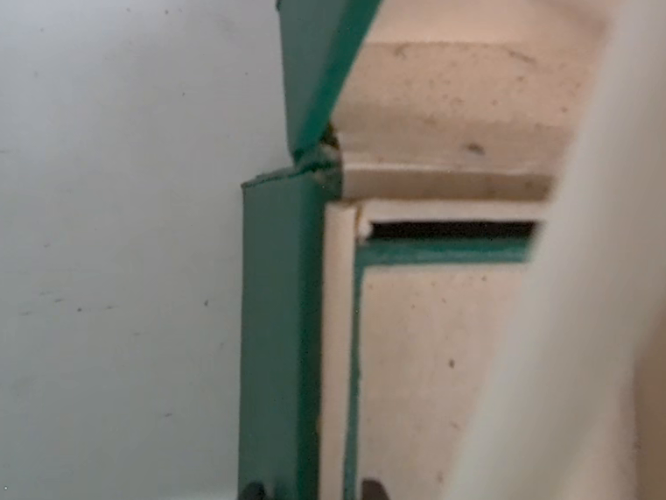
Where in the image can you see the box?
(281,348)

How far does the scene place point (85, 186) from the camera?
0.121m

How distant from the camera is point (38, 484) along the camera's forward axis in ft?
0.407

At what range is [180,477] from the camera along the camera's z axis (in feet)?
0.435

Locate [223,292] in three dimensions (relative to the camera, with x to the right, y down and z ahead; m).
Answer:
(-0.025, 0.008, 0.132)

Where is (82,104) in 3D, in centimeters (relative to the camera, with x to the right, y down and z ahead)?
(-5.3, -2.9, 11.9)

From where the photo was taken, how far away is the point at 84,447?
4.96 inches

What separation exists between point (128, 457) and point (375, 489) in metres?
0.065

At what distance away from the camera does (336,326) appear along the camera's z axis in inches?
3.36

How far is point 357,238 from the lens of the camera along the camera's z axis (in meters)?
0.088

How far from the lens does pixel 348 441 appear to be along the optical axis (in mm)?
86

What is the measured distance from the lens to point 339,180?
90mm

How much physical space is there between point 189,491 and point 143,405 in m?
0.020

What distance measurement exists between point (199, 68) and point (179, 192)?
1.01 inches

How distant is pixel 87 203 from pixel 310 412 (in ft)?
0.222
